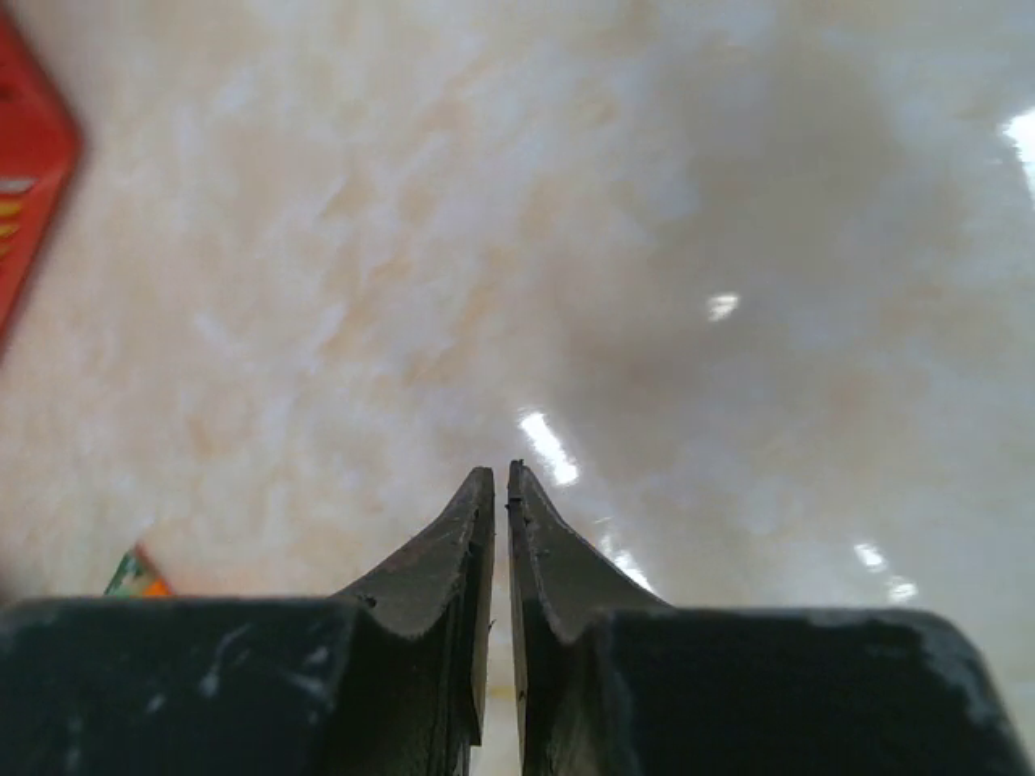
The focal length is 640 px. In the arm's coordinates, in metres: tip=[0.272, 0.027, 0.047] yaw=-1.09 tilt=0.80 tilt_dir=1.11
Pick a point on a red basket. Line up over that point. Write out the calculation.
Red basket: at (38, 130)
Spot straight below the gripper: (570, 437)
Gap right in the picture ≈ -0.210 m
Gap up in the picture ≈ 0.091 m
Picture right, in the arm's axes = (cos(yaw), sin(yaw)) = (cos(-1.09), sin(-1.09)) = (0.462, -0.887)
Picture up, in the arm's axes = (-sin(yaw), cos(yaw)) = (0.887, 0.462)
Move = gap right × picture right + gap up × picture up = -0.210 × (0.462, -0.887) + 0.091 × (0.887, 0.462) = (-0.016, 0.228) m
Target = tip + move = (0.272, 0.027) + (-0.016, 0.228) = (0.256, 0.255) m
Distance to move = √((-0.016)² + 0.228²) = 0.229 m
Lined up to begin with (within 0.02 m)? 0.229 ≥ 0.02, so no
